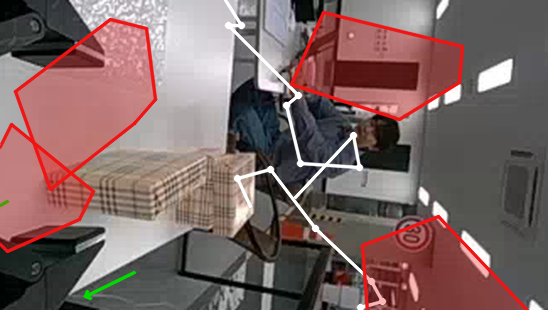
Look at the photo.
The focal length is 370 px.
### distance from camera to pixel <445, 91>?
around 7.77 m

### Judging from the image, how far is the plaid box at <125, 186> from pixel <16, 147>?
around 0.09 m

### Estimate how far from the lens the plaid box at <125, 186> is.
around 0.28 m

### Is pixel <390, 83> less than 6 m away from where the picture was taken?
no

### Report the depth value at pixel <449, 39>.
around 7.92 m

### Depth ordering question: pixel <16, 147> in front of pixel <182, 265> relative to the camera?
yes

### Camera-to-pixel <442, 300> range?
around 6.53 m

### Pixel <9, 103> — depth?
around 0.27 m

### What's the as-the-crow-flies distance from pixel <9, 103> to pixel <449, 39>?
around 8.96 m

